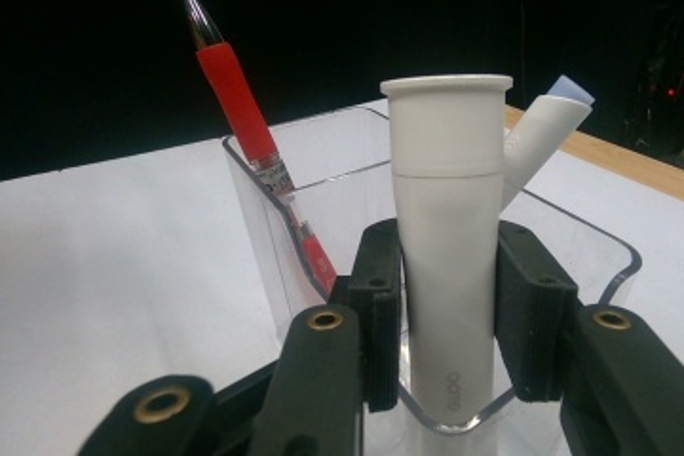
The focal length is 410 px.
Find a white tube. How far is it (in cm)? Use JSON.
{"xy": [555, 113], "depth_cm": 10.0}
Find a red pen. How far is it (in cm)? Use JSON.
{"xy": [217, 59], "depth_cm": 13.2}
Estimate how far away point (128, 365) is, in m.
0.190
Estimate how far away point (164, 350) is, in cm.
19.8
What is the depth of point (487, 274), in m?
0.088
